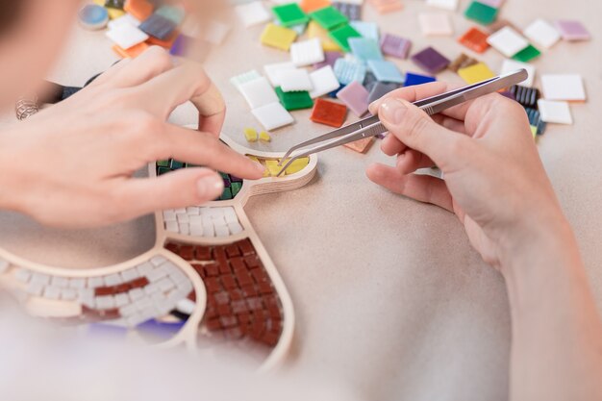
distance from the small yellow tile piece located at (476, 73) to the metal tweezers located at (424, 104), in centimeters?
12.2 centimeters.
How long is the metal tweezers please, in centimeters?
14.2 centimeters.
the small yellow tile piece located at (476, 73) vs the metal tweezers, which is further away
The small yellow tile piece.
